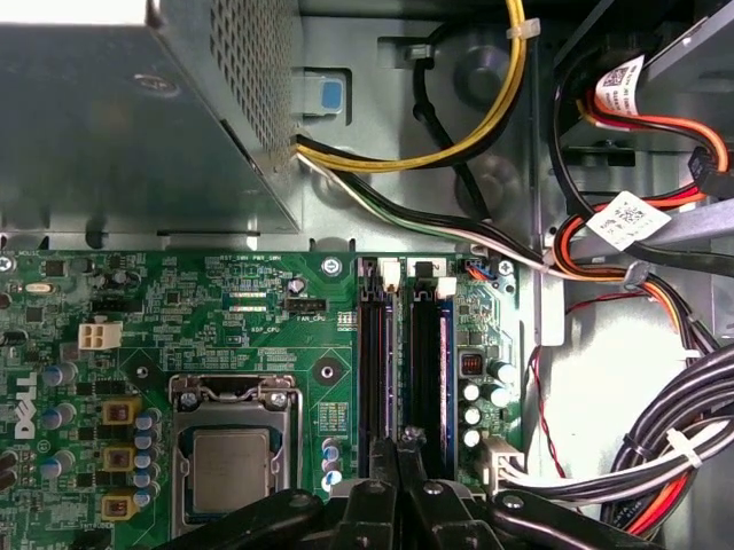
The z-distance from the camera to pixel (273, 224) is 18 centimetres.
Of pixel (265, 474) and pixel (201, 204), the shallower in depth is pixel (201, 204).
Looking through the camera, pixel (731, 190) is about 12 centimetres away.
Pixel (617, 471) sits 15 centimetres from the camera.
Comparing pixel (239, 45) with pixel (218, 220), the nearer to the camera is pixel (239, 45).
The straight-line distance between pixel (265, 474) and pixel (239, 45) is 15 centimetres.
